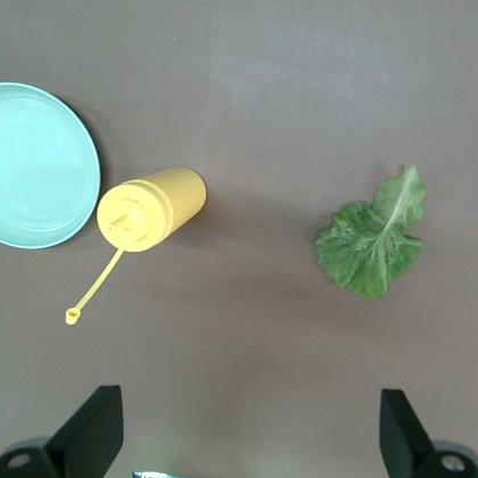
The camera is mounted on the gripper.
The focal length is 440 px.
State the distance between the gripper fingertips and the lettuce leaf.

about 38.9 centimetres

